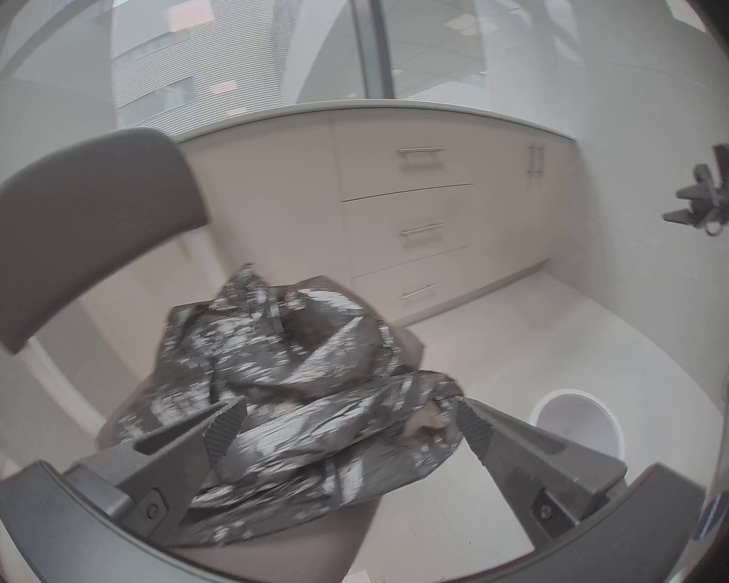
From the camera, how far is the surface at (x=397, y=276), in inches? 28.3 inches
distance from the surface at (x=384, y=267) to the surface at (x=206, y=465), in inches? 25.6 inches
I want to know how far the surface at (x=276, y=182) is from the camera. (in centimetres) 44.9 centimetres
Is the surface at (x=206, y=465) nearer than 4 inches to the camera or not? Yes
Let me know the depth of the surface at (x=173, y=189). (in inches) 10.2 inches
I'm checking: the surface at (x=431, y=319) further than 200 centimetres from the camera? No
